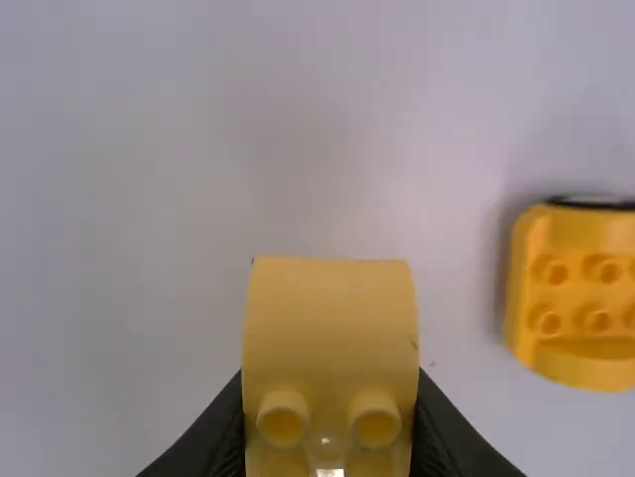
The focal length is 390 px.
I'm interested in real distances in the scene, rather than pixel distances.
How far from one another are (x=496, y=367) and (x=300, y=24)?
0.469 feet

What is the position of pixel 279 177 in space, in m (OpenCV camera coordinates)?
(-0.016, -0.022, 0.132)

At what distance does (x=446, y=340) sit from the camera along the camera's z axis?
14.8cm

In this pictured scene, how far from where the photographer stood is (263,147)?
0.427ft

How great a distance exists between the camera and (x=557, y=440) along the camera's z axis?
0.16m

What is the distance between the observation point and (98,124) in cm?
12.6

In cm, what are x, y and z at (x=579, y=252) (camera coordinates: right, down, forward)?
(7.8, 0.3, 11.8)

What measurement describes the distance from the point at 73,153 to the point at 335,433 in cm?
12.1

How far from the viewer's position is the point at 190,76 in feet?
0.41

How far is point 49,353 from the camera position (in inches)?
5.58

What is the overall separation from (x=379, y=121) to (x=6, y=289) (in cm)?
14.3

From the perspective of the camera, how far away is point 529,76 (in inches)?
5.08

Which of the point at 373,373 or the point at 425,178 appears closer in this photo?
the point at 373,373

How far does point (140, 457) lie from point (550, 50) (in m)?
0.21

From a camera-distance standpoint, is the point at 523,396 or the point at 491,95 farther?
the point at 523,396

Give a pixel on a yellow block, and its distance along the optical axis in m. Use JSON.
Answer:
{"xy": [329, 318], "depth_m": 0.070}

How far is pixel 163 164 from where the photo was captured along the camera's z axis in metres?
0.13

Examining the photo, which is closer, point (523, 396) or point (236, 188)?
point (236, 188)
